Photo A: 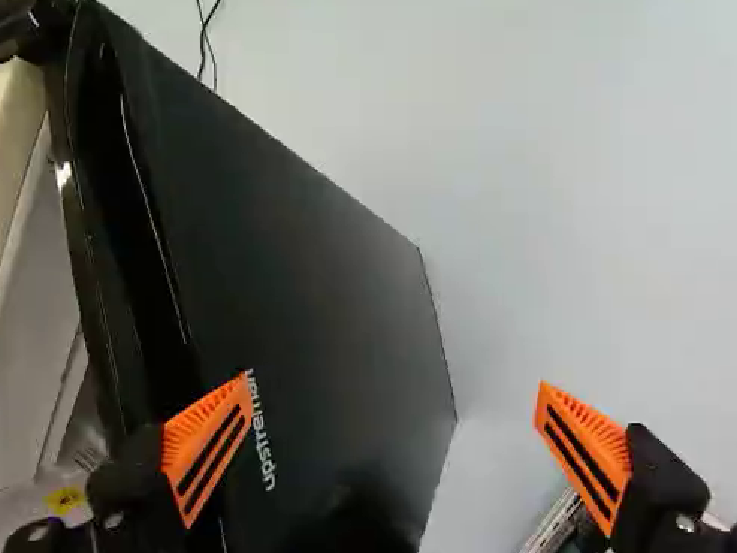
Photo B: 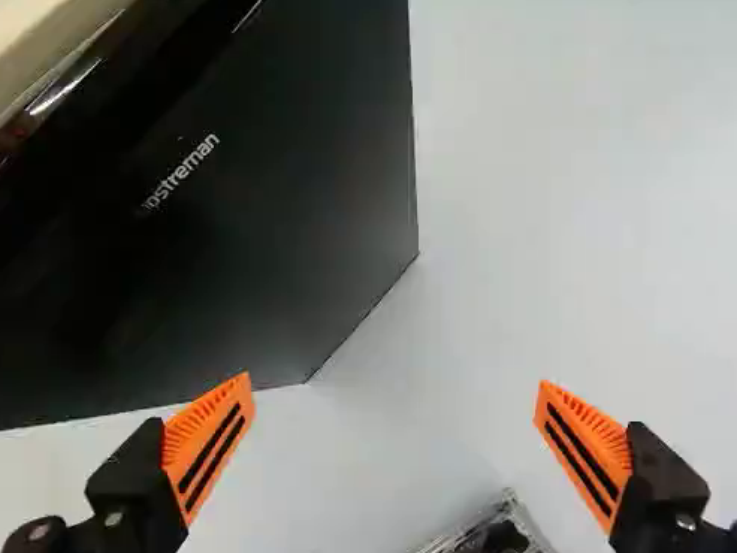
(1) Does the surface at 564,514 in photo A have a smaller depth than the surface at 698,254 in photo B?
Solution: Yes.
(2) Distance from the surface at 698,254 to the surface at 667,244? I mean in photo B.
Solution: 84 millimetres.
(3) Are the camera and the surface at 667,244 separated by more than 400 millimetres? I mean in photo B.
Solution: Yes.
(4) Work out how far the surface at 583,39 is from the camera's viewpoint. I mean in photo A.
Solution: 855 millimetres.
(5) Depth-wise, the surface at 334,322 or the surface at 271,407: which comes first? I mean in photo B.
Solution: The surface at 334,322.
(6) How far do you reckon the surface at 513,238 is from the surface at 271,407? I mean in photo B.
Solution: 792 millimetres.
